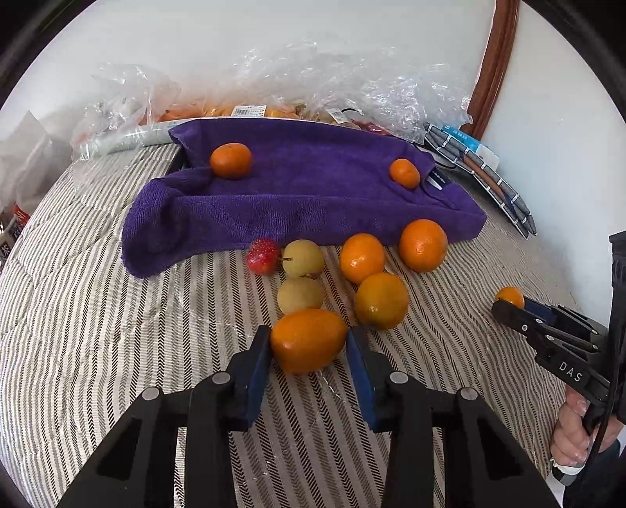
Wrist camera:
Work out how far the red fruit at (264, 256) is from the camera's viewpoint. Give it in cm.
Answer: I'd say 14.3 centimetres.
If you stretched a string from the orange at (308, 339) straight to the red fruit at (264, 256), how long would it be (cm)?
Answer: I get 6.1 centimetres.
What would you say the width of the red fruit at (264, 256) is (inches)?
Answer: Around 0.8 inches, I'd say.
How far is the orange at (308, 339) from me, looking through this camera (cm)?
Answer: Looks like 10.3 centimetres.
